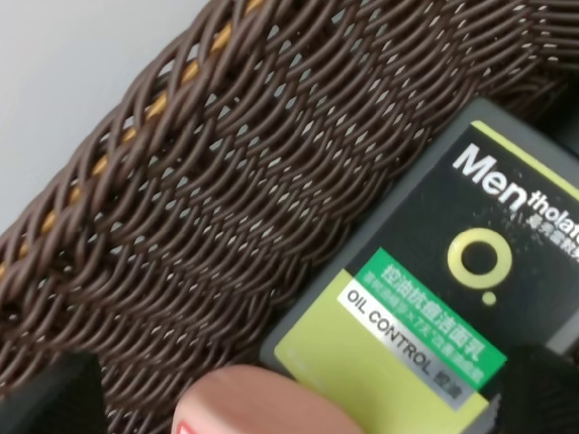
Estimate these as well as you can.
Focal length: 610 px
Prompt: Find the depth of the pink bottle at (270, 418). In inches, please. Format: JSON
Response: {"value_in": 5.9}

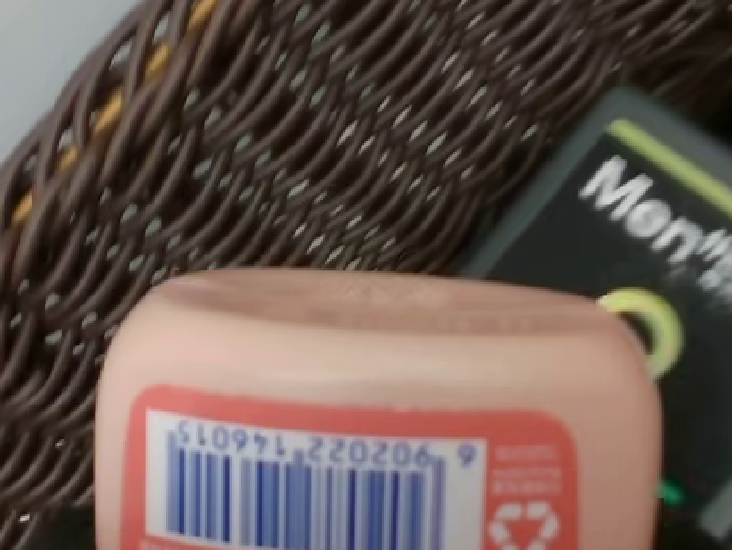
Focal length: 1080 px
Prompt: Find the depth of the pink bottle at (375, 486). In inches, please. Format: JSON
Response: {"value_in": 3.6}

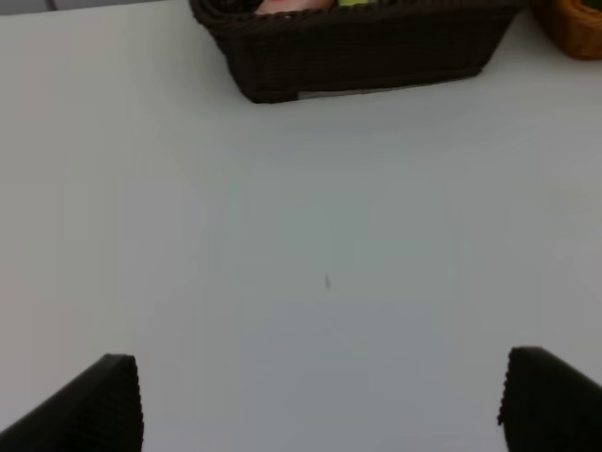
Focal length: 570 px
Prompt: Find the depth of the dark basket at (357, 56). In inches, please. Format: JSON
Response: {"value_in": 19.5}

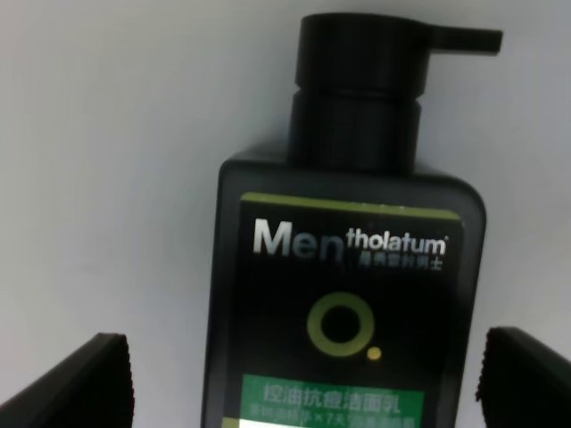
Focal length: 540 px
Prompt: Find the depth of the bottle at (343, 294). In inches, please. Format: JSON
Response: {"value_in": 4.9}

